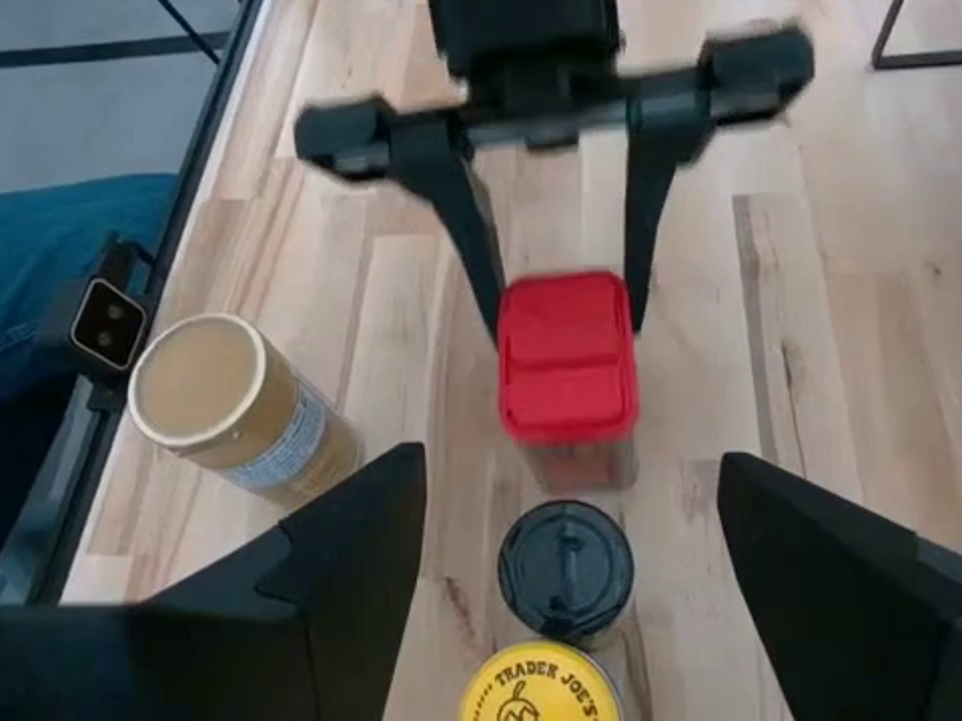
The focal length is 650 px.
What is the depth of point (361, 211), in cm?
43.0
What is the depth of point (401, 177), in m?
0.232
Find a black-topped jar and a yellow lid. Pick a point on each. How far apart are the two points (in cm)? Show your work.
Black-topped jar: pixel (564, 551), depth ~ 21.2 cm
Yellow lid: pixel (538, 683), depth ~ 19.3 cm
Offset in the image plane ~ 3.5 cm
Depth offset = 21.2 - 19.3 = 1.9 cm
Total distance = sqrt(offset in the image plane**2 + depth offset**2) = sqrt(3.5**2 + 1.9**2) = 4.0 cm
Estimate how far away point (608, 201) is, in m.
0.404
